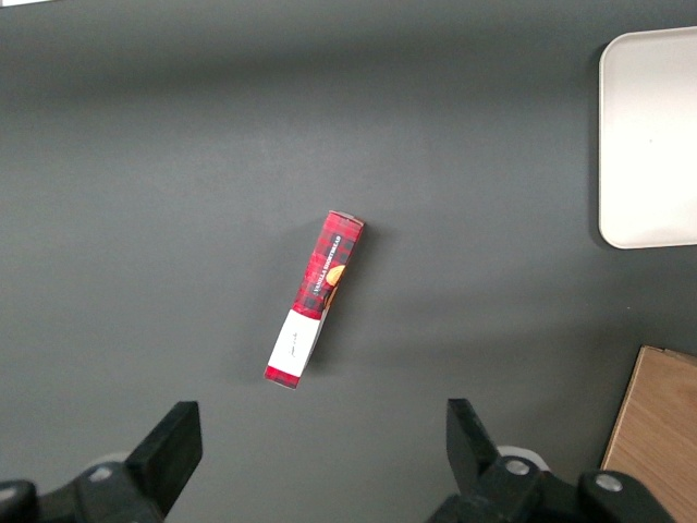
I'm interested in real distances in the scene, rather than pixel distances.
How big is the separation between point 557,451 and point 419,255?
0.34 m

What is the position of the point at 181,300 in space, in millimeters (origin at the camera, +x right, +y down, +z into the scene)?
(-228, 45, 565)

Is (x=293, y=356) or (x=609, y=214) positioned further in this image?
(x=609, y=214)

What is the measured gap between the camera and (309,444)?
1.919 ft

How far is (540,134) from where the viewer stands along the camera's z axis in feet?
1.72

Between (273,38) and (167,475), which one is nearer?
(167,475)

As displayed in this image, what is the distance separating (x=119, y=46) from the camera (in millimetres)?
528

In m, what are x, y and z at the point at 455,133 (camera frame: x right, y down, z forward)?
(0.130, -0.166, 0.526)

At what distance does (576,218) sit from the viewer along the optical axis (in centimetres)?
53.5

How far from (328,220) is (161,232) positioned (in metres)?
0.24

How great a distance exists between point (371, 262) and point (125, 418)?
1.346ft

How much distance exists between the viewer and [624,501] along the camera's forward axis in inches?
3.45

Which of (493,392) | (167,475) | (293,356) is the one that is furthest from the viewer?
(493,392)

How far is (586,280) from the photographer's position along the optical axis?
544mm

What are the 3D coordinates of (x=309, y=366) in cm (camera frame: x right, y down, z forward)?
(-5.7, 13.8, 58.2)

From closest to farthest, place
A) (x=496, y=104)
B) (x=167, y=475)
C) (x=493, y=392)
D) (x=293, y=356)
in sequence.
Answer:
(x=167, y=475)
(x=293, y=356)
(x=496, y=104)
(x=493, y=392)

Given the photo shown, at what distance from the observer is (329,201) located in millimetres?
542

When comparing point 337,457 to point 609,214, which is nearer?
point 609,214

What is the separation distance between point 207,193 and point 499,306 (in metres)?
0.41

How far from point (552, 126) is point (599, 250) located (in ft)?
0.55

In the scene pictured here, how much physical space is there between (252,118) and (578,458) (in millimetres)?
637

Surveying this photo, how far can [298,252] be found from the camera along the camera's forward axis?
0.55 m

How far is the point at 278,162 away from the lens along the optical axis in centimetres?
53.9
